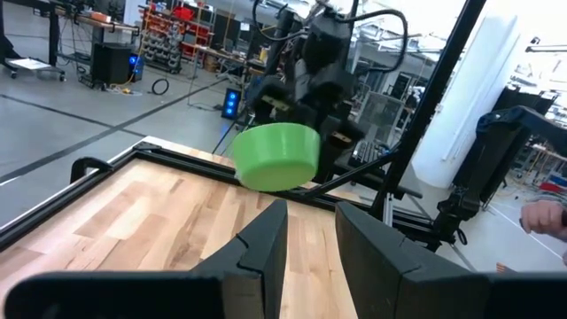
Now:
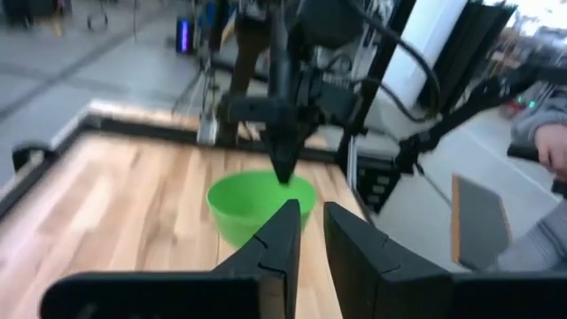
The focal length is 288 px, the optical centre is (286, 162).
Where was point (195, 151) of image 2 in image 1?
[231, 189]
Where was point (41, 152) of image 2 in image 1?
[96, 169]
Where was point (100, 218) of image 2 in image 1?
[134, 231]
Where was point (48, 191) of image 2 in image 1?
[94, 200]
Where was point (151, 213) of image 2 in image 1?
[181, 236]
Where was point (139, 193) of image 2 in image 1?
[174, 215]
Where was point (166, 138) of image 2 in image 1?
[206, 172]
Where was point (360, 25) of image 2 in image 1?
moved
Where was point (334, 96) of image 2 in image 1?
moved
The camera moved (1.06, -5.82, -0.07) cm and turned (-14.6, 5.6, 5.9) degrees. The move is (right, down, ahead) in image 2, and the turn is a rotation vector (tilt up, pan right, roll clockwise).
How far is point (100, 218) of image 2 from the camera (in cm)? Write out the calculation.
Match in image 1: (134, 231)
Lens distortion: small
With the camera's turn undone = (134, 231) rotated by (14.6, -5.6, -5.9) degrees = (107, 175)
Shift in y = 175 - 218 = -43 px
Pixels from centre = 175 - 162 = 13 px
Depth = (focal length * move down - pixels from centre * move ahead) / shift = (288 * (-5.82) - 13 * (-0.07)) / (-43) = (-1676.16 - (-0.91)) / (-43) = -1675.25 / (-43) = 39.0 cm
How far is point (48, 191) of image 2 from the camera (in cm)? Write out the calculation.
Match in image 1: (94, 200)
Lens distortion: small
With the camera's turn undone = (94, 200) rotated by (14.6, -5.6, -5.9) degrees = (54, 149)
Shift in y = 149 - 191 = -42 px
Pixels from centre = 149 - 162 = -13 px
Depth = (focal length * move down - pixels from centre * move ahead) / shift = (288 * (-5.82) - (-13) * (-0.07)) / (-42) = (-1676.16 - 0.91) / (-42) = -1677.07 / (-42) = 39.9 cm
